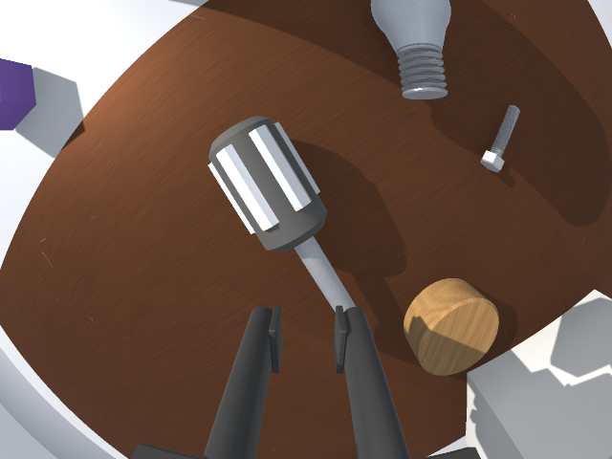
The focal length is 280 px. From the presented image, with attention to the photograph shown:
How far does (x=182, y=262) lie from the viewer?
0.114 meters

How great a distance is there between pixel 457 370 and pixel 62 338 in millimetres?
230

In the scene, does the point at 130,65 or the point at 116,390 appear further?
the point at 116,390

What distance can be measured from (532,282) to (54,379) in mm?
341

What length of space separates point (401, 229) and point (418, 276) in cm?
2.4

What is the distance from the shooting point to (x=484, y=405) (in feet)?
0.369

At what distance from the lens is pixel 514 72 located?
0.309 feet

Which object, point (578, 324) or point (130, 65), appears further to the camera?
point (578, 324)

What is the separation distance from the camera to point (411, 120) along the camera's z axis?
101 millimetres

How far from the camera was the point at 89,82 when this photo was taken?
9.3 centimetres

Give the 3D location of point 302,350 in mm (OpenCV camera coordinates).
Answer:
(-2, 57, 126)

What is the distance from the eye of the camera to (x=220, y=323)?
0.399 ft

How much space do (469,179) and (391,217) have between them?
0.133 feet

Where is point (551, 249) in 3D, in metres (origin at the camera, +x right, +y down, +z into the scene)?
(0.138, 0.011, 0.117)

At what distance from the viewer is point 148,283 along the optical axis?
116 millimetres

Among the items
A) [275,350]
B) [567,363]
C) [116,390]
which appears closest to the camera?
[275,350]

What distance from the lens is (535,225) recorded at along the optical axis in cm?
11.3
